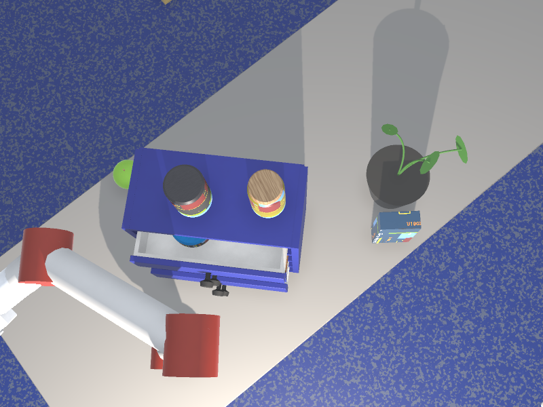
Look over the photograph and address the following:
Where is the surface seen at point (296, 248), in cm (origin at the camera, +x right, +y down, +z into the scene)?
(4.6, 8.4, 120.0)

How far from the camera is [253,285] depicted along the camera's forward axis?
54.29 inches

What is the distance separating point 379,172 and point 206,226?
465 mm

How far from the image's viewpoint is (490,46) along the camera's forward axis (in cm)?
167.0

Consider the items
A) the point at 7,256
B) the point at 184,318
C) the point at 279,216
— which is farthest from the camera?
the point at 7,256

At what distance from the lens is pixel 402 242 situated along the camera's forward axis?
1562 millimetres

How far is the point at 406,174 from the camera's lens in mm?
1467

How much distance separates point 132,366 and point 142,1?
1.514 meters

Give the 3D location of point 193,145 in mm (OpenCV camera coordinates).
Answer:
(-199, -148, 1642)

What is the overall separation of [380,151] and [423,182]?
12.1 centimetres

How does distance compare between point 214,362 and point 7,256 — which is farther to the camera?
point 7,256

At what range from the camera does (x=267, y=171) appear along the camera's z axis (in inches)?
43.81

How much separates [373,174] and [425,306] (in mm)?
855

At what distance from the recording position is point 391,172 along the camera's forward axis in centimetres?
146.9

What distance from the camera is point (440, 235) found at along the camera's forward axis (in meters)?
2.214

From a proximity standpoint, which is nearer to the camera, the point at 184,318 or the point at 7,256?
the point at 184,318

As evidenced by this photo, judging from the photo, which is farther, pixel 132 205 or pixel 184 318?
pixel 132 205

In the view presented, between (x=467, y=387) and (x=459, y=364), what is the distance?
7.6 centimetres

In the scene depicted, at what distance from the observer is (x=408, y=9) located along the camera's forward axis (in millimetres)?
1704

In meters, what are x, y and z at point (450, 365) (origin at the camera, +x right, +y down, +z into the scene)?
(0.589, 0.535, 2.114)

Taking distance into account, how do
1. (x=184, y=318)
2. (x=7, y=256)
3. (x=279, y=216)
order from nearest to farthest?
1. (x=184, y=318)
2. (x=279, y=216)
3. (x=7, y=256)

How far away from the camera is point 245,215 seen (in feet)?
3.989

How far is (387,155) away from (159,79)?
119.7cm
